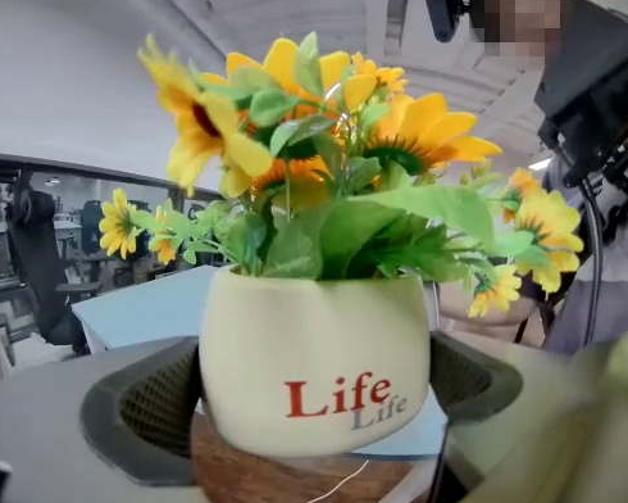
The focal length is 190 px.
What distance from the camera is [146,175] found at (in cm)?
133.4

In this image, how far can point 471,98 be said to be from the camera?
1.457 meters

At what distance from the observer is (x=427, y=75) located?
1.378m

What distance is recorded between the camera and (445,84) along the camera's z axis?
1412 mm

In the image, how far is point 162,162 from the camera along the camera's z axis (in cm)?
145.9

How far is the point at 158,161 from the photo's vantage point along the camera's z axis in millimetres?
1412

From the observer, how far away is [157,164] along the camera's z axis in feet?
4.620

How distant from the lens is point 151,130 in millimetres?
1245
